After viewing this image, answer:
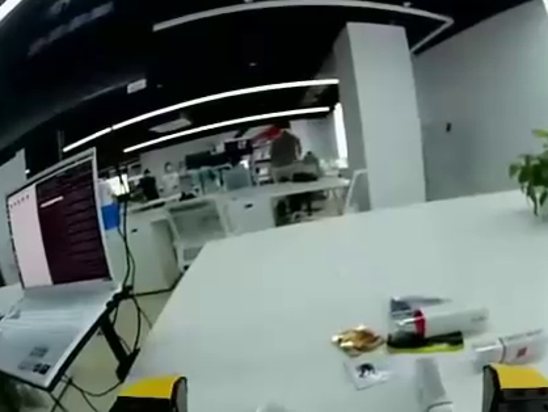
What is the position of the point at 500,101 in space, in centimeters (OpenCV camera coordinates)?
(223.9, -121.8, 204.5)

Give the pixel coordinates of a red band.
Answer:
(418, 322)

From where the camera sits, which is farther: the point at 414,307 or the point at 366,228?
the point at 366,228

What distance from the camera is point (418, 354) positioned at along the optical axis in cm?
30.7

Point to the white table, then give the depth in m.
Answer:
(300, 270), 0.708 m

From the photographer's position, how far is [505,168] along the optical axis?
2.144m

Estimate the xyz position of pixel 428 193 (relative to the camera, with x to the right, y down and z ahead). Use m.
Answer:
(2.210, -0.234, 3.603)

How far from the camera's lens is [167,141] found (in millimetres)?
5443

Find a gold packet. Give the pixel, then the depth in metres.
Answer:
[357, 341], 0.376 metres

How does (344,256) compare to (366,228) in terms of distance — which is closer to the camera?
(344,256)

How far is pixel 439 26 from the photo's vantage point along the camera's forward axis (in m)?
2.590

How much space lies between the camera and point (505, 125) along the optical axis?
2.046 m

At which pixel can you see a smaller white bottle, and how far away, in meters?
[433,402], 0.197 meters

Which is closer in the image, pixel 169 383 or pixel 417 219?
pixel 169 383

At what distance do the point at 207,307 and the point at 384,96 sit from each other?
2906 mm

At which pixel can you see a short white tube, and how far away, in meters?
[508, 348], 0.222 meters

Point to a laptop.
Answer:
(62, 226)

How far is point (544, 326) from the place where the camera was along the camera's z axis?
9.64 inches

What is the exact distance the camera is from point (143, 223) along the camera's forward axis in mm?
2515

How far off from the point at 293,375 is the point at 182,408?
0.304 metres

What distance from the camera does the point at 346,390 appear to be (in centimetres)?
28.4

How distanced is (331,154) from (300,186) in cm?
270.2

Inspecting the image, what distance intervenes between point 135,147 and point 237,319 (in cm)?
584.3
